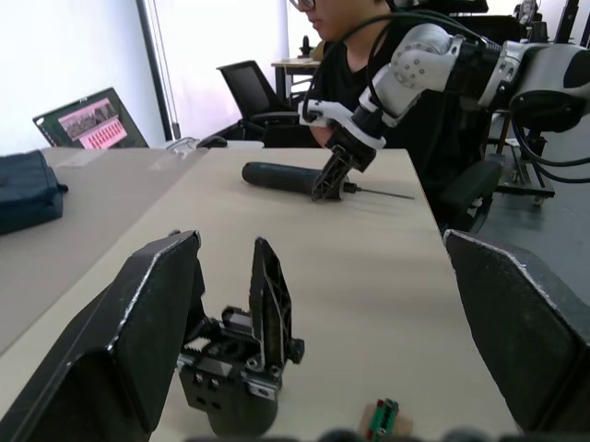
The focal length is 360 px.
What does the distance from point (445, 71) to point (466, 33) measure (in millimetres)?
47

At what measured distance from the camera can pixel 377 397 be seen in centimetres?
24.4

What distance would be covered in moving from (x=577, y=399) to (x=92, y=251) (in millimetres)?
475

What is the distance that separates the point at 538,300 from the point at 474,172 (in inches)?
36.74

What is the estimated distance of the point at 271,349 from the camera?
0.195 meters

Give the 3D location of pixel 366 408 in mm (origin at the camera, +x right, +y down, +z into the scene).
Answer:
(47, 126, 238)

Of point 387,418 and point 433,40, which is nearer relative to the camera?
point 387,418

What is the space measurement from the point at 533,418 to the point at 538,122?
1.120 feet

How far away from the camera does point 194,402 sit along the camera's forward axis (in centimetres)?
21.2

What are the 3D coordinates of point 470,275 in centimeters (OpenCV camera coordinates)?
(4.3, 1.4, 8.7)

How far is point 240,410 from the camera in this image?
0.678 feet

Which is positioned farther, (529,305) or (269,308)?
(269,308)

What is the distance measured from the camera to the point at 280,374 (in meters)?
0.202

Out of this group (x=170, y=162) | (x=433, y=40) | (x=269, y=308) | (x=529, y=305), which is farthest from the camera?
(x=170, y=162)

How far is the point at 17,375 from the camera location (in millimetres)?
282

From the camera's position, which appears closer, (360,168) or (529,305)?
(529,305)

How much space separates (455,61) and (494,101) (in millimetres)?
56

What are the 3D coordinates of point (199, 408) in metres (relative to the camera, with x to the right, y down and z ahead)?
(-0.057, 0.113, 0.214)

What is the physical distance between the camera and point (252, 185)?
57.5 cm

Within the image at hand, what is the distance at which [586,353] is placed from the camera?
56mm

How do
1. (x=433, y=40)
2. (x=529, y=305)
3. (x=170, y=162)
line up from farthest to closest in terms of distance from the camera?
(x=170, y=162), (x=433, y=40), (x=529, y=305)

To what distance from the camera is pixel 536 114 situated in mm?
325

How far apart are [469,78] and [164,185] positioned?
468mm
